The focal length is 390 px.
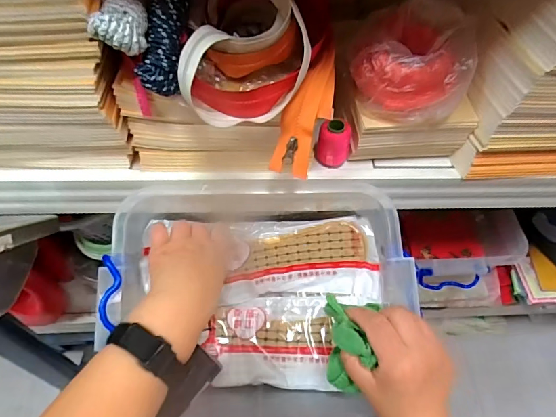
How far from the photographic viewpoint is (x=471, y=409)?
84.5cm

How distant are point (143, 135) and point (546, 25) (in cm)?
38.0

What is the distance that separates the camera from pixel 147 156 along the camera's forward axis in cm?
42.0

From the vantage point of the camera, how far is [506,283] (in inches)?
29.47

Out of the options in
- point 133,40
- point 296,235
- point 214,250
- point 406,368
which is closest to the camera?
point 133,40

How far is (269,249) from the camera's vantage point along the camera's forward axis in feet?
1.569

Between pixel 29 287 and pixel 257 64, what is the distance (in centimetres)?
60.5

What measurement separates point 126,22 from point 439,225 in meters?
0.607

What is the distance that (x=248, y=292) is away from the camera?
0.489m

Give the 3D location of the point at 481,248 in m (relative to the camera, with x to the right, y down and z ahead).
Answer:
(0.355, 0.069, 0.674)

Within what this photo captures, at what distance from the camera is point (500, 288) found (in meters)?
0.746

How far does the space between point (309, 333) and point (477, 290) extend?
437mm

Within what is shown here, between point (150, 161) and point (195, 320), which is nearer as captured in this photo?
point (195, 320)

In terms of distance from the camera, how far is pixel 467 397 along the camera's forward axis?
33.79 inches

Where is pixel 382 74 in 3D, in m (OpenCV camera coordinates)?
(0.101, -0.130, 0.376)

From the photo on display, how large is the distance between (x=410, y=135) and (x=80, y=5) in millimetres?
321

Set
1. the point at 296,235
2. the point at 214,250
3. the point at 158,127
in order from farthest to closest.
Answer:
the point at 296,235
the point at 214,250
the point at 158,127

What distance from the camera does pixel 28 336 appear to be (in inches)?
20.76

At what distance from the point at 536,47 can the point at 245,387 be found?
462 millimetres

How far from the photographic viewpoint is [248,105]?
1.118 ft

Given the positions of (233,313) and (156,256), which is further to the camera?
(233,313)

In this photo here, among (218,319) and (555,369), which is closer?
(218,319)

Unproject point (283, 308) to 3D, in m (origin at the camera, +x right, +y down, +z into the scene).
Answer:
(0.007, 0.126, 0.491)
